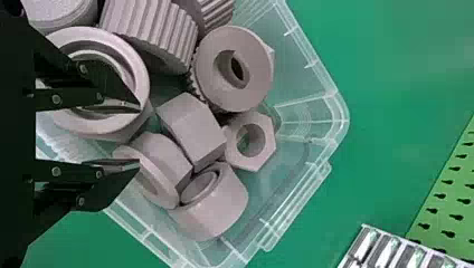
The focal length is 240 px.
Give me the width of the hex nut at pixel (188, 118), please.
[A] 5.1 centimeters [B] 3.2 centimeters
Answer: [A] 5.1 centimeters
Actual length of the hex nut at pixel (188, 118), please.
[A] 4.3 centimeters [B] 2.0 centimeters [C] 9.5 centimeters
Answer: [C] 9.5 centimeters
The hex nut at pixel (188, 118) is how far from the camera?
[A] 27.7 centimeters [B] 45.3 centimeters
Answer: [A] 27.7 centimeters
